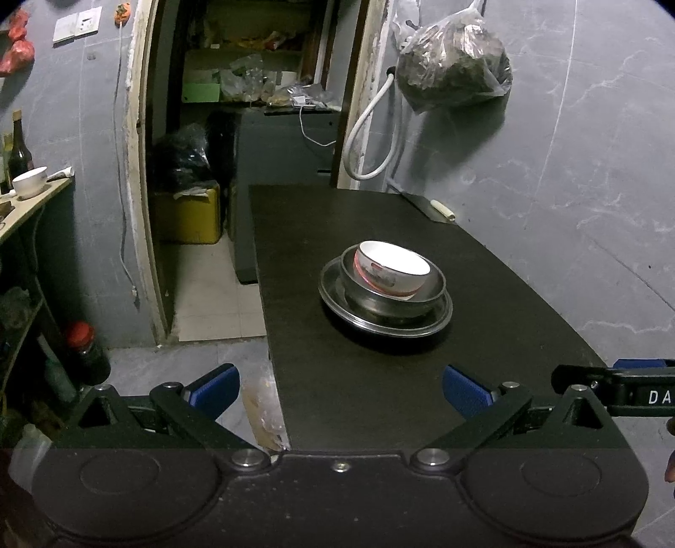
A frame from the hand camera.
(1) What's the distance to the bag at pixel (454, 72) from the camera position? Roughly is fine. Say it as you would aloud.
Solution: forty-nine centimetres
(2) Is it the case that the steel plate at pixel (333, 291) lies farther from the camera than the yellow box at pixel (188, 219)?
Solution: no
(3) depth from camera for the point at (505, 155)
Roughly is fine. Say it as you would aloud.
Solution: fifty-five centimetres
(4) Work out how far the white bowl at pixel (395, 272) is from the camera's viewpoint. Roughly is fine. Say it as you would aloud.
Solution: thirty-two centimetres
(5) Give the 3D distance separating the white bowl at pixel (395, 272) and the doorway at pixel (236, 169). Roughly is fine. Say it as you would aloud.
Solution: one hundred fifteen centimetres
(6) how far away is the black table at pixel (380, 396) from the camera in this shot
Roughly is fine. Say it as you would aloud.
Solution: twenty-eight centimetres
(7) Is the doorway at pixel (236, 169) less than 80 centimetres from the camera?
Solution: no
